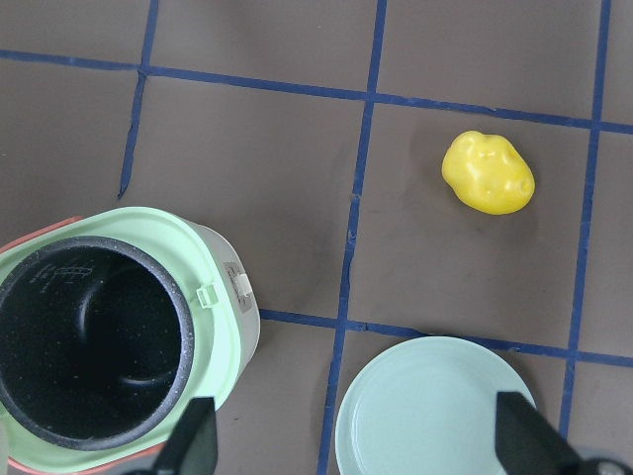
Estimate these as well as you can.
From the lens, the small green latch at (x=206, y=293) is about 0.317 m away.
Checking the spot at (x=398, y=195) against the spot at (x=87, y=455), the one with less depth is the spot at (x=87, y=455).
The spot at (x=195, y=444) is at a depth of 0.121 m.
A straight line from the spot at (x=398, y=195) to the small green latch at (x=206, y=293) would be 0.242 m long.
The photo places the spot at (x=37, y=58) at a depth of 0.492 m.
